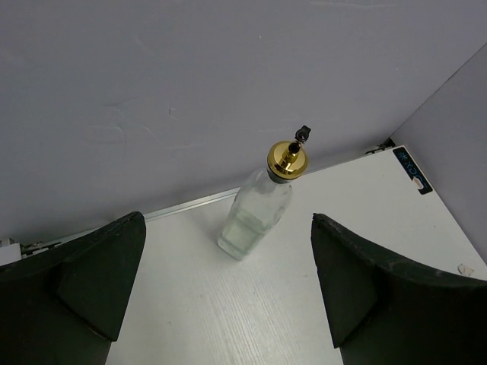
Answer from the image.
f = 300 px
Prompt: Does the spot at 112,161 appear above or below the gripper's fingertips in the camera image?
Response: above

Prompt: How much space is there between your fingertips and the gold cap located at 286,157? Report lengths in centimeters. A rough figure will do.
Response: 12cm

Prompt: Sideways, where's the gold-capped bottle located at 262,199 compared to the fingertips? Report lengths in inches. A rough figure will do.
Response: 1in right

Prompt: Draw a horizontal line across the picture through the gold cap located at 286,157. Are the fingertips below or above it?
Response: below

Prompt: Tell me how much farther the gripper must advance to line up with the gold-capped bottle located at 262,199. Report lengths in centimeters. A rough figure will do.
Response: 10cm

